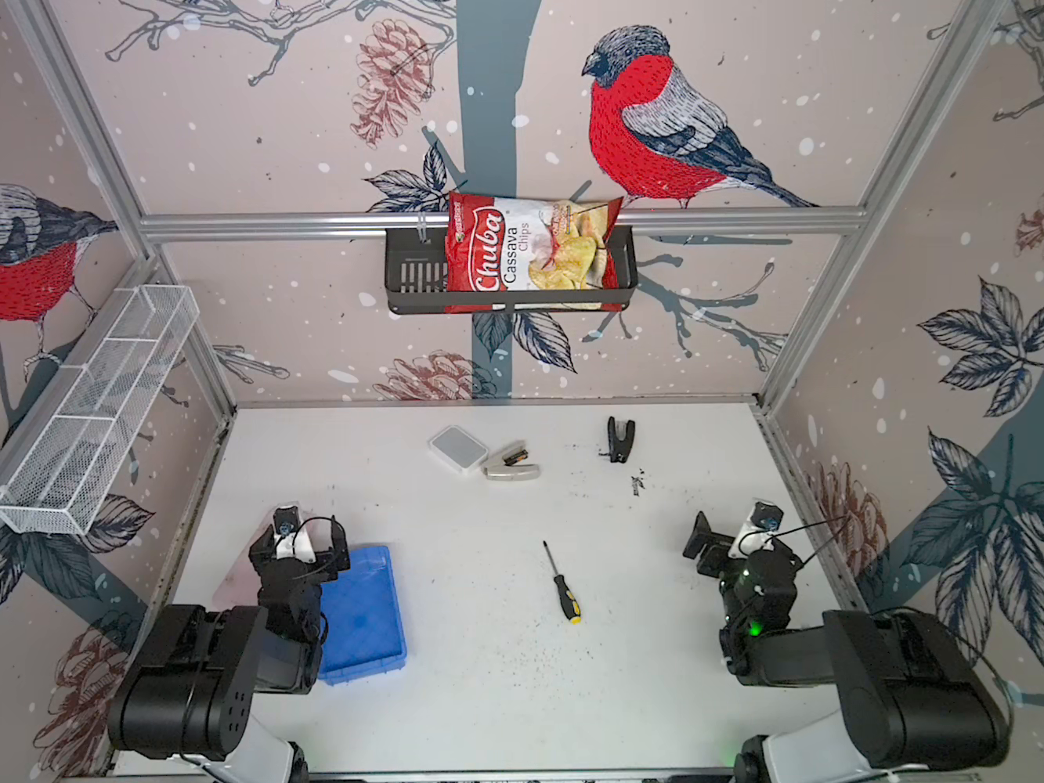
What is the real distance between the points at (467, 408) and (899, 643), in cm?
89.7
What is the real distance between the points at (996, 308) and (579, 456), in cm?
64.3
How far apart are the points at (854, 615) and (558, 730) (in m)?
0.46
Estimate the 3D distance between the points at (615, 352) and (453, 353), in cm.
33.7
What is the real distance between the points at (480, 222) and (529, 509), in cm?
51.0
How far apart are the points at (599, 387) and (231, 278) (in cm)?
77.4
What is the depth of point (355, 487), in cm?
109.6
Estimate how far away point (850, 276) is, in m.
1.01
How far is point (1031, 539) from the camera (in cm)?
68.4
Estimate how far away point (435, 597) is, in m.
0.95
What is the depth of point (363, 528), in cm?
104.5
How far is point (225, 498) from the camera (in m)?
1.10
